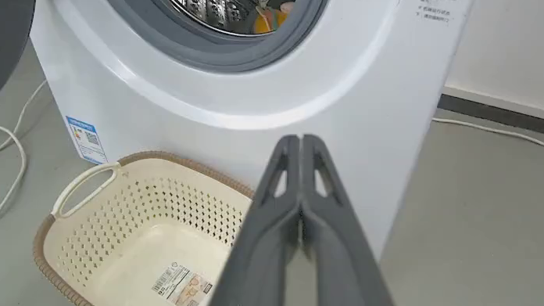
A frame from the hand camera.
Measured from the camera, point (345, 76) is 426 millimeters away.
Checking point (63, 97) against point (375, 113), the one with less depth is point (375, 113).
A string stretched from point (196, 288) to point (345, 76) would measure 413 millimeters.
